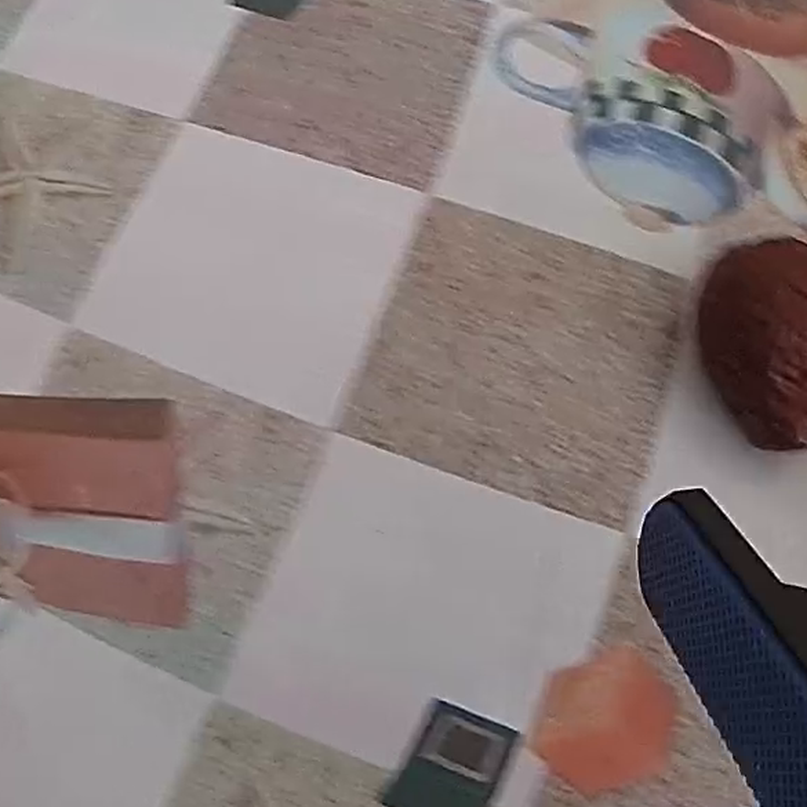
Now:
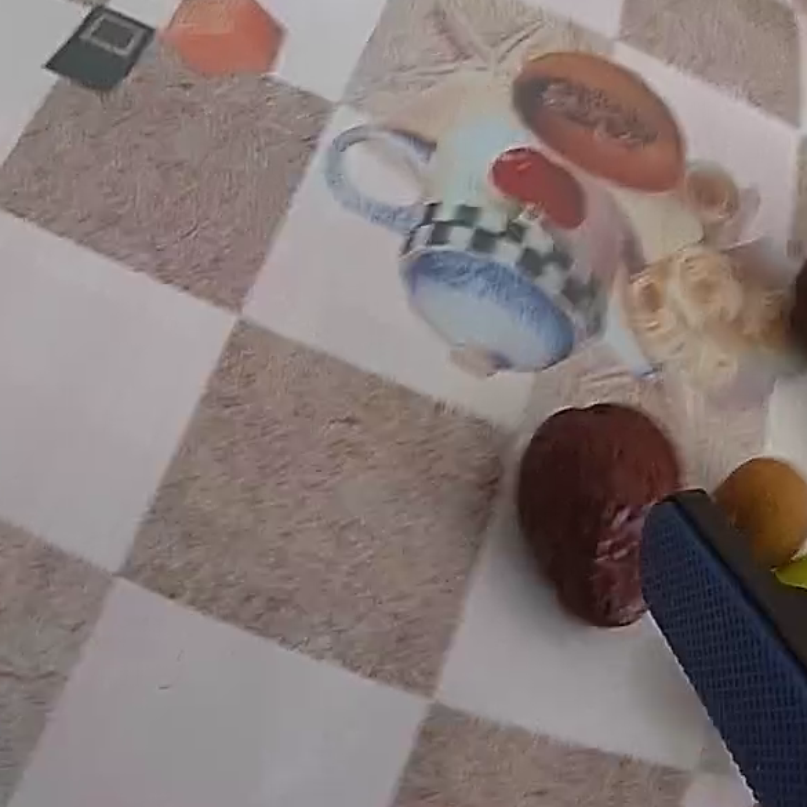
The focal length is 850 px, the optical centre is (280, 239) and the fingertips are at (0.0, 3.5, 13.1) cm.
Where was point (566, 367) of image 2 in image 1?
[732, 218]
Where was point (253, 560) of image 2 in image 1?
[456, 408]
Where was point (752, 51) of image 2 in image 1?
out of view
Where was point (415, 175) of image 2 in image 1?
[575, 59]
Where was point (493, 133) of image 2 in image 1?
[642, 16]
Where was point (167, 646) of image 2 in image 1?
[381, 493]
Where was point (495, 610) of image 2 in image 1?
[685, 445]
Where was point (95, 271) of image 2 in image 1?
[294, 169]
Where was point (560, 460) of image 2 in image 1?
[729, 285]
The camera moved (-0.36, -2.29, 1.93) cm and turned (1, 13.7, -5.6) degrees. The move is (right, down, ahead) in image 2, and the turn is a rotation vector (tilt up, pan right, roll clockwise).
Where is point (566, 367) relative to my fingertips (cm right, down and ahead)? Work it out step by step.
In image 1: (732, 218)
Lens distortion: noticeable, but triangulation still works here
Corrected for the turn = (732, 218) rotated by (-1, -13.7, 5.6) degrees = (496, 265)
Shift in y = 265 - 367 = -102 px
Pixels from centre = 265 - 239 = 26 px
Depth = (focal length * move down - pixels from centre * move ahead) / shift = (850 * (-2.29) - 26 * 1.93) / (-102) = (-1946.5 - 50.18) / (-102) = -1996.68 / (-102) = 19.6 cm
Right of the camera ~ 6.9 cm
Down from the camera ~ 3.1 cm
Offset = (right, down, depth) - fingertips = (6.9, 3.1, 19.6) - (0.0, 3.5, 13.1) = (6.9, -0.4, 6.5) cm
Between the fingers? no
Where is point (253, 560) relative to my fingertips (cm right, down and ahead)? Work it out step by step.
In image 1: (456, 408)
Lens distortion: too large to triangulate
Depth ~ 16.0 cm
Right of the camera ~ -0.5 cm
Down from the camera ~ 6.4 cm
Offset = (right, down, depth) - fingertips = (-0.5, 6.4, 16.0) - (0.0, 3.5, 13.1) = (-0.5, 2.9, 2.9) cm
Between the fingers? no
